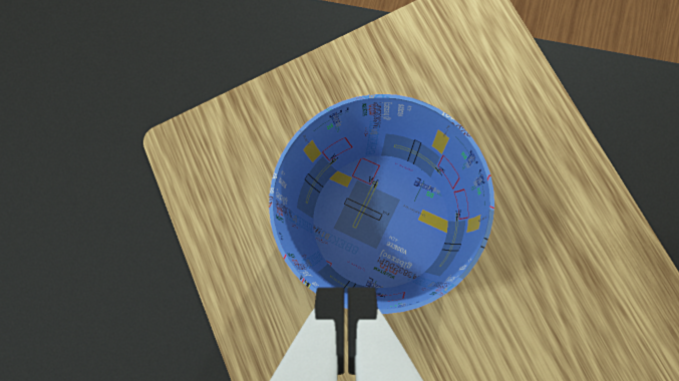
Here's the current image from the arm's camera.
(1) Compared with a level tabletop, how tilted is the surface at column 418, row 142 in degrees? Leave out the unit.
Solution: 79
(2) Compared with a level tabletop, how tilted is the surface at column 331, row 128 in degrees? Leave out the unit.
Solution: 87
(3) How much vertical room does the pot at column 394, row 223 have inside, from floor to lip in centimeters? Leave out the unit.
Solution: 8.7
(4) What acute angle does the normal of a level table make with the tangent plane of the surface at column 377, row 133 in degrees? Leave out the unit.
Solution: 11
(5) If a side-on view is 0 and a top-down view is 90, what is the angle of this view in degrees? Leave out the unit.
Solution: 75
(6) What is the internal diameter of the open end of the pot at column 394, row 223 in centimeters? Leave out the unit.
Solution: 14.1
